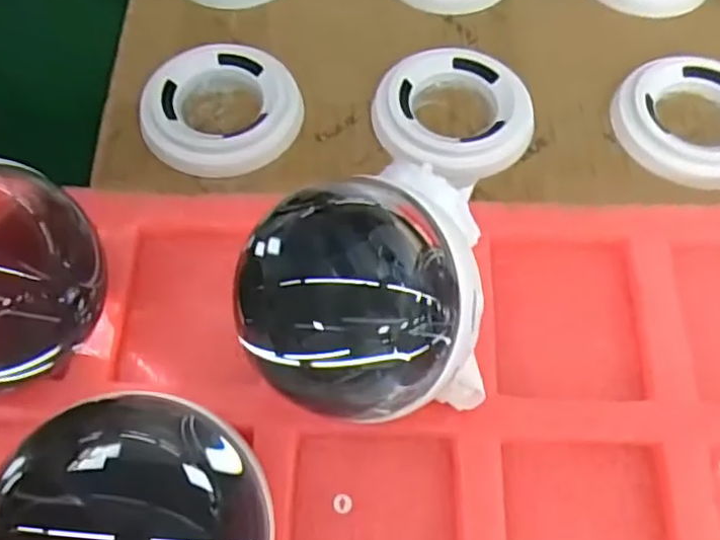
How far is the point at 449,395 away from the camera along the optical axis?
0.231 metres

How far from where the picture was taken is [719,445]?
0.770 feet

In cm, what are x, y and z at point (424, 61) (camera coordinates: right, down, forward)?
(3.0, -9.7, 32.0)

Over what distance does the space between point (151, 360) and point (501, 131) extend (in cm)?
17.6

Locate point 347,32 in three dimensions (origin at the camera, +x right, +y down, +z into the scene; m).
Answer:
(-0.006, -0.118, 0.342)

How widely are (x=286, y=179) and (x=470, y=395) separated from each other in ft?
0.405

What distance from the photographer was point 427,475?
0.778 feet

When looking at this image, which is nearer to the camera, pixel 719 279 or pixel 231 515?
pixel 231 515

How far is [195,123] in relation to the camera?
1.035ft

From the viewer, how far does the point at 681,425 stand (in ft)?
0.772

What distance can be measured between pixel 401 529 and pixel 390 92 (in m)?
0.184

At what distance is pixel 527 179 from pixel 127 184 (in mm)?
174

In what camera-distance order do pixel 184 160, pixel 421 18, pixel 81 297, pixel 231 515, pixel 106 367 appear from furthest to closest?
pixel 421 18 → pixel 184 160 → pixel 106 367 → pixel 81 297 → pixel 231 515

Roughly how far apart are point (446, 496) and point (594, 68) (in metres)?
0.225

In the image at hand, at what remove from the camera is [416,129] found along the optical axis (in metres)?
0.300

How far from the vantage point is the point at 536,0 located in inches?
14.08

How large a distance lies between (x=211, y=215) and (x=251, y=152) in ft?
0.124

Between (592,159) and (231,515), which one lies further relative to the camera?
(592,159)

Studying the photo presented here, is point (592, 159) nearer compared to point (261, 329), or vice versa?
point (261, 329)

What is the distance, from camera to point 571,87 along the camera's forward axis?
1.092 ft

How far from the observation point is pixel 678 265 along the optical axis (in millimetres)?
261

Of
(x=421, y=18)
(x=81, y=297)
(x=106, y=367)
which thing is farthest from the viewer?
(x=421, y=18)

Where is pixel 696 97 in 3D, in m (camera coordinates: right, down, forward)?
(0.157, -0.081, 0.323)
